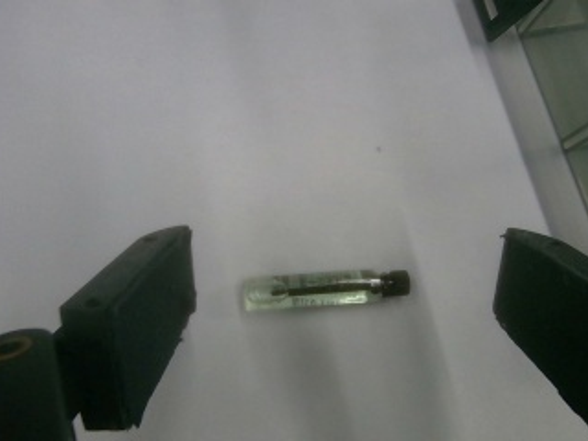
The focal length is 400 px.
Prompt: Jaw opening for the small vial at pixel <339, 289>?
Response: Roughly 1.0 cm

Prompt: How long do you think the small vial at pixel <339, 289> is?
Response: Roughly 5.2 cm

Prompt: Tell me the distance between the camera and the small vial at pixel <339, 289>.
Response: Roughly 12.6 cm

